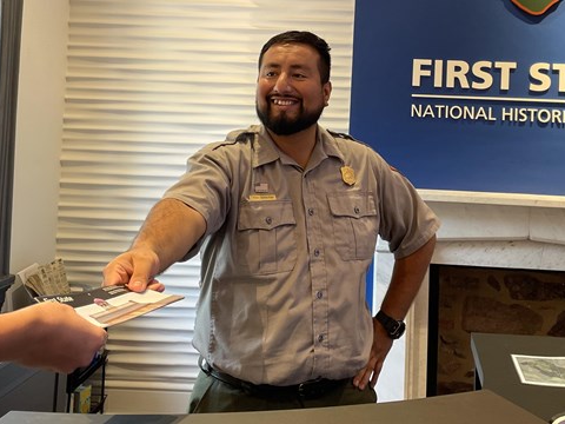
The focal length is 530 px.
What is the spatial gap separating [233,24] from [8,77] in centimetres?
125

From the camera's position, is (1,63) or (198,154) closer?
(198,154)

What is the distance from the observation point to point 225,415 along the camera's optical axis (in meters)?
0.87

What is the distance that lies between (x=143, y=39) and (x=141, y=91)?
31 centimetres

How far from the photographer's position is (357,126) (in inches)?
122

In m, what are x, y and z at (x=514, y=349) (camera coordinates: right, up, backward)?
(0.64, -0.38, -1.43)

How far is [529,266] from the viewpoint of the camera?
296 cm

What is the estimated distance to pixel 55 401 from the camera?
259 cm

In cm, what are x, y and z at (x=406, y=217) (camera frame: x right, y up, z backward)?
(45, -2, -189)

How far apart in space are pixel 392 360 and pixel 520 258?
94 cm

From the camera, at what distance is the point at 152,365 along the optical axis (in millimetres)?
3294

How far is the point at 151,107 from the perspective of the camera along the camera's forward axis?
328cm

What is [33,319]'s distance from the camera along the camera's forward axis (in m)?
0.69

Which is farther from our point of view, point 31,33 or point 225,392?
point 31,33

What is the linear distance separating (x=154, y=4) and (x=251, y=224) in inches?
87.8

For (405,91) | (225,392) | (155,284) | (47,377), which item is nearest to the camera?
(155,284)

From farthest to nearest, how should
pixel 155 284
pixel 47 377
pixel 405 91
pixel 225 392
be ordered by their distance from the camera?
pixel 405 91, pixel 47 377, pixel 225 392, pixel 155 284

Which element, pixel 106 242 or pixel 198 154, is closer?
pixel 198 154

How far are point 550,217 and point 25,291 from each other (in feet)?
9.39

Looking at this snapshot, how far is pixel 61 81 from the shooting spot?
3276 mm

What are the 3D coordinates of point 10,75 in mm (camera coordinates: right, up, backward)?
(-1329, 665, -2688)

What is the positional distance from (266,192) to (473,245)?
5.96 feet

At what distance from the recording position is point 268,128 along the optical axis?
66.0 inches
